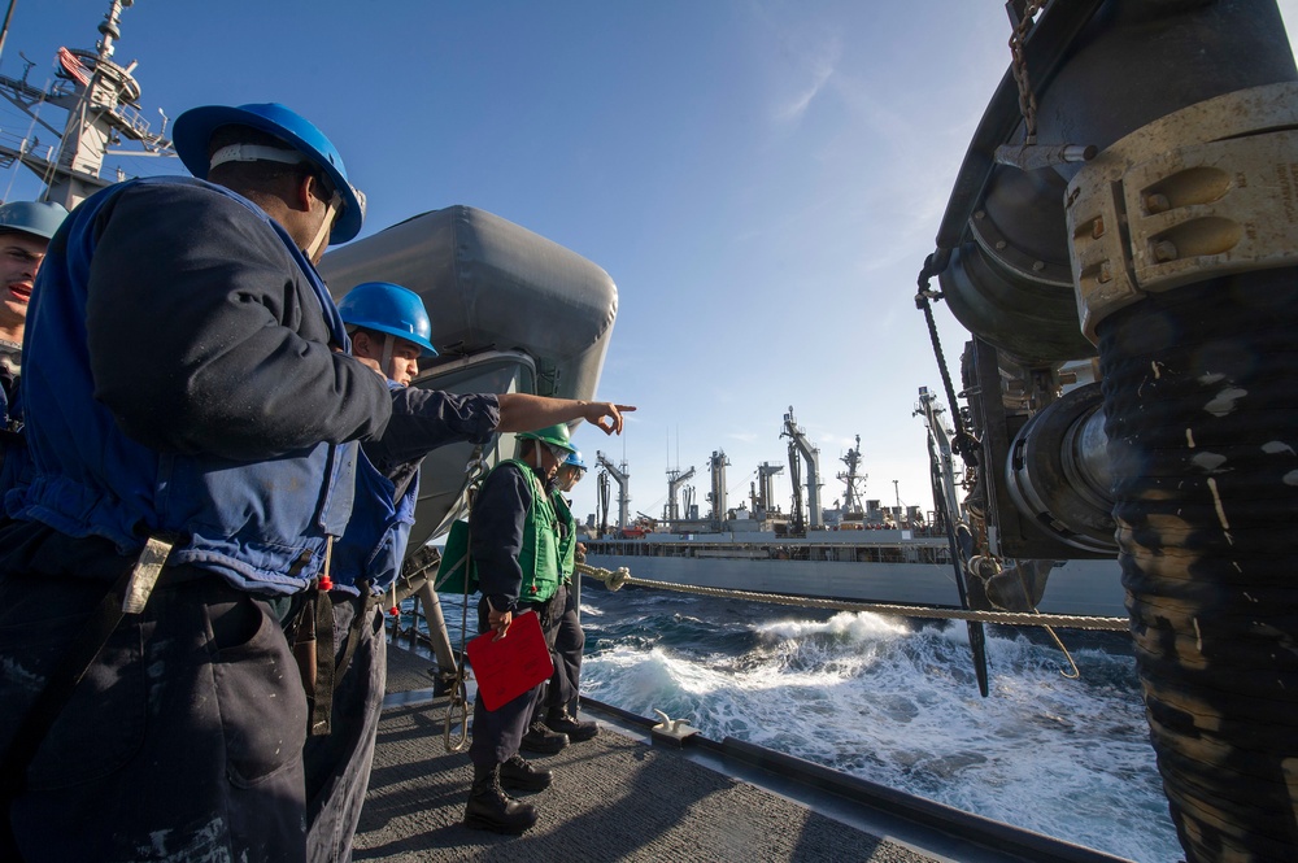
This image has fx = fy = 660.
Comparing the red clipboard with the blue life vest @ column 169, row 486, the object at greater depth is the red clipboard.
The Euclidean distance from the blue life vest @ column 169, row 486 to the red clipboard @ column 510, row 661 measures 60.3 in.
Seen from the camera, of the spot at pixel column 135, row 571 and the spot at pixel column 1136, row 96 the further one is the spot at pixel column 1136, row 96.
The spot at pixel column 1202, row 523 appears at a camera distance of 41.8 in.
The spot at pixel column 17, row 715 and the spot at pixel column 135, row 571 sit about 9.5 in from each other.
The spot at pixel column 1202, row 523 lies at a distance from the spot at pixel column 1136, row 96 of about 32.1 in.
